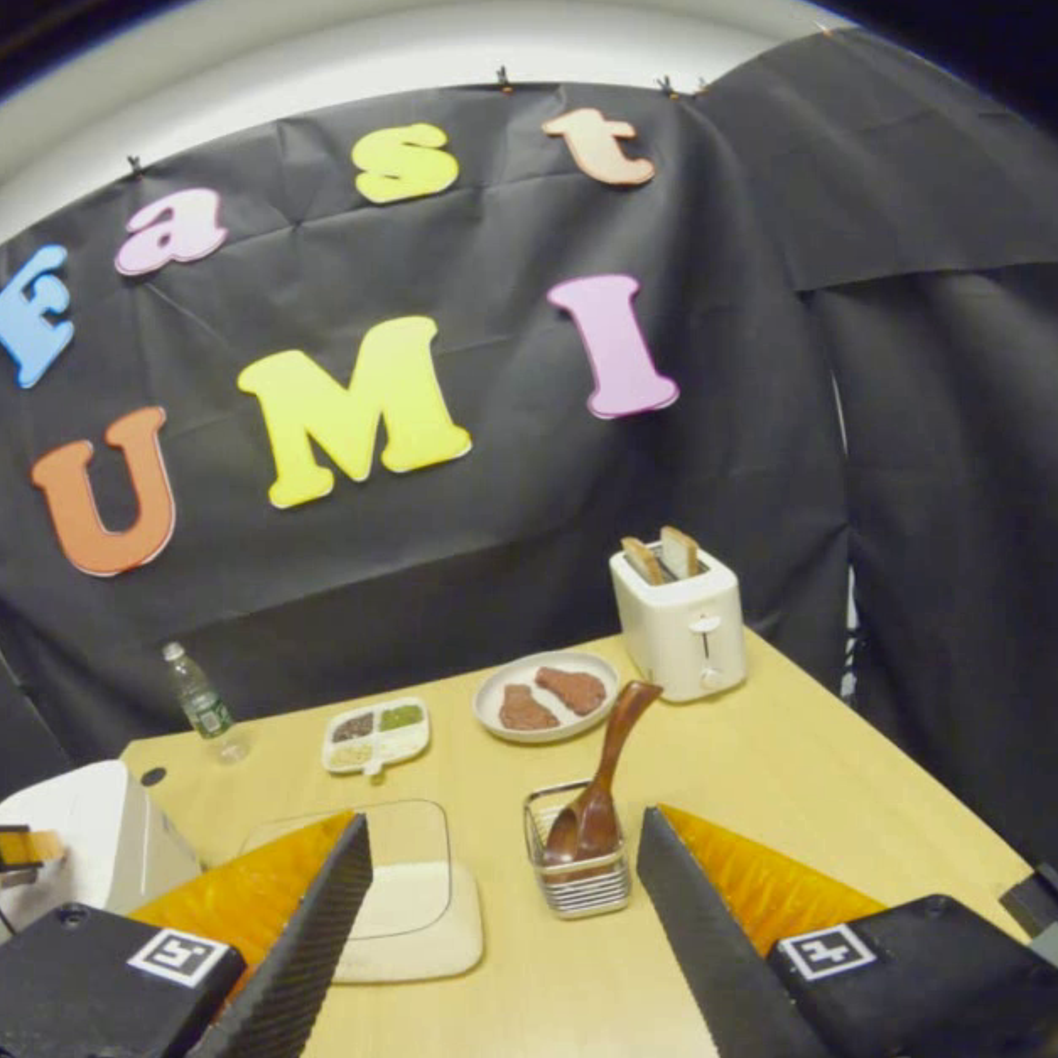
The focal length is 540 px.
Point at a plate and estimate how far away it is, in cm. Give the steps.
Pixel: (571, 660)
Edge pixels: (479, 720), (616, 674)
Apparent size = √((616 - 479)² + (720 - 674)²) = 145 px
Real size ≈ 20.5 cm
Depth = focal length · real size / apparent size = 540 · 20.5 / 145 = 76.3 cm
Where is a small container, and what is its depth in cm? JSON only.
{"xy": [383, 739], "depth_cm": 73.1}
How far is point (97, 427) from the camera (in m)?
0.74
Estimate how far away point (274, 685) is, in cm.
94.8
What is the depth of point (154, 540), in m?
0.84
